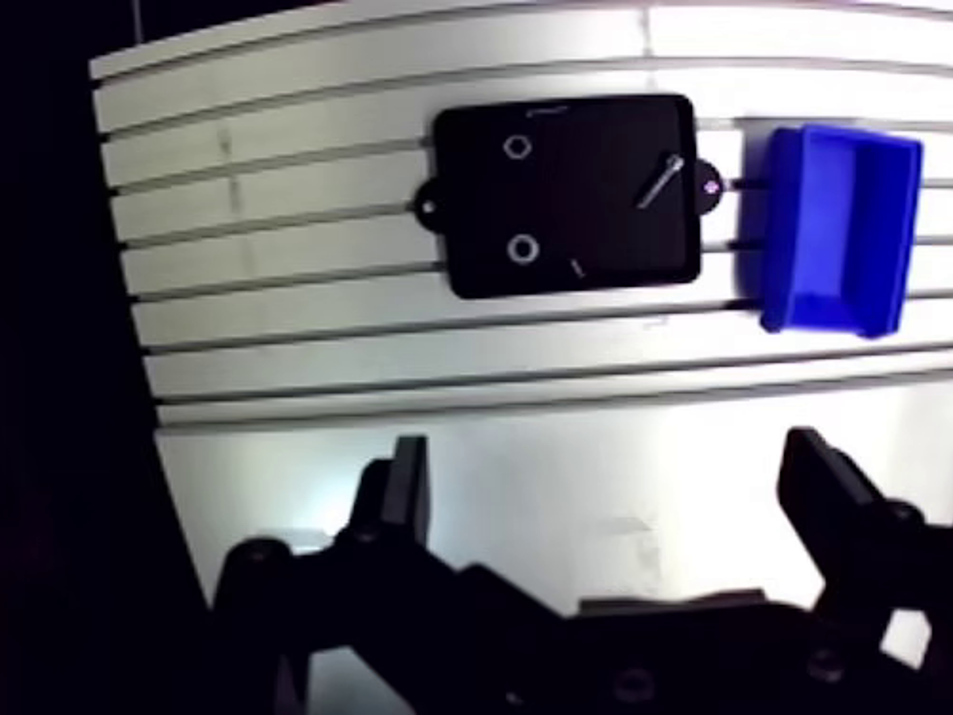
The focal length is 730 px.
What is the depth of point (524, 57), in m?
0.524
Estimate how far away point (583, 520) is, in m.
0.645
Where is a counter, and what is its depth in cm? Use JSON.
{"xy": [345, 343], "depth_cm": 61.1}
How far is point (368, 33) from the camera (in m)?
0.524
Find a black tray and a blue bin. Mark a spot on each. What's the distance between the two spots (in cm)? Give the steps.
Black tray: at (600, 162), depth ≈ 54.0 cm
Blue bin: at (839, 231), depth ≈ 54.9 cm
Difference in the image plane ≈ 21.3 cm
Depth difference = 54.9 − 54.0 = 0.9 cm
Distance = √(difference in the image plane² + depth difference²) = √(21.3² + 0.9²) = 21.3 cm
